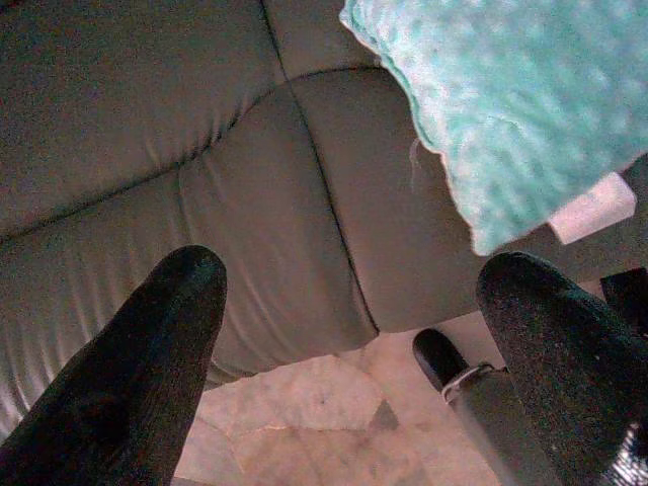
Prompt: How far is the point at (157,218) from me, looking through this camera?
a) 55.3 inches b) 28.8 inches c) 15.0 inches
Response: c

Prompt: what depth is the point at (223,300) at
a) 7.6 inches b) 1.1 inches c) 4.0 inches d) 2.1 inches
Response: c

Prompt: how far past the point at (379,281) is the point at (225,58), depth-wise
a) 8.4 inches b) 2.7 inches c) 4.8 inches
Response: b

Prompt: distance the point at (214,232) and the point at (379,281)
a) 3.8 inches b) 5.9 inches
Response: b

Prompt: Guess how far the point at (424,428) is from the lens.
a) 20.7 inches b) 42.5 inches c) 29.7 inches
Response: c

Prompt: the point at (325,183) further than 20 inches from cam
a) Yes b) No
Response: b

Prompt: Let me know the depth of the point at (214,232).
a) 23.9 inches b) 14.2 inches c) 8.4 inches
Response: b

